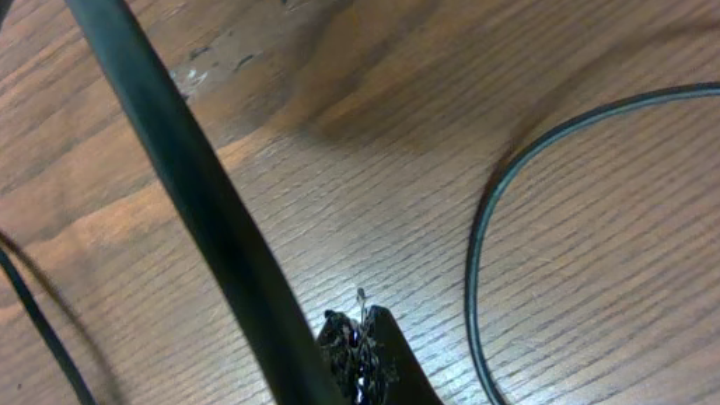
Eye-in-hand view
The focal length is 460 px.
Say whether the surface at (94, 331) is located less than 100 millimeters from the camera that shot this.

No.

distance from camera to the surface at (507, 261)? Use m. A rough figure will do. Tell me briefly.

From where the picture was taken, the surface at (507, 261) is about 0.18 meters away.

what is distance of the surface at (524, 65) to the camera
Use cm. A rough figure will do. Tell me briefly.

The surface at (524, 65) is at a depth of 17 centimeters.

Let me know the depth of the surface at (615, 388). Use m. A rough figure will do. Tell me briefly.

The estimated depth of the surface at (615, 388) from the camera is 0.18 meters.

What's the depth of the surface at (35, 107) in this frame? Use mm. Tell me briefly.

Relative to the camera, the surface at (35, 107) sits at a depth of 184 millimeters.

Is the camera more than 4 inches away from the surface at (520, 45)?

Yes.

